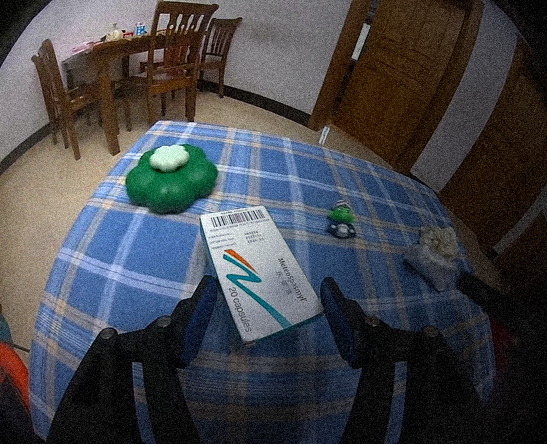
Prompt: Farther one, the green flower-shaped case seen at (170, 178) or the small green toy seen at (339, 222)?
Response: small green toy

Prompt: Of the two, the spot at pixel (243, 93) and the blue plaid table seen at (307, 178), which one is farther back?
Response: spot at pixel (243, 93)

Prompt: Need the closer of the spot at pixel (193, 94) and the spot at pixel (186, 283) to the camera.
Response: spot at pixel (186, 283)

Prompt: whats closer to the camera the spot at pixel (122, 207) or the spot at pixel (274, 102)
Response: spot at pixel (122, 207)

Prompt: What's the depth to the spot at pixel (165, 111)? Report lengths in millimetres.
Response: 1390

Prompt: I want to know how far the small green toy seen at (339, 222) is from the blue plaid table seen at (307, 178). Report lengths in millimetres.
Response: 81

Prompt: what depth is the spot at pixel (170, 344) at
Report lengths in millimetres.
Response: 63

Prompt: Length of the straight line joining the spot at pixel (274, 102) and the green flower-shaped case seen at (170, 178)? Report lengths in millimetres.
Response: 1925

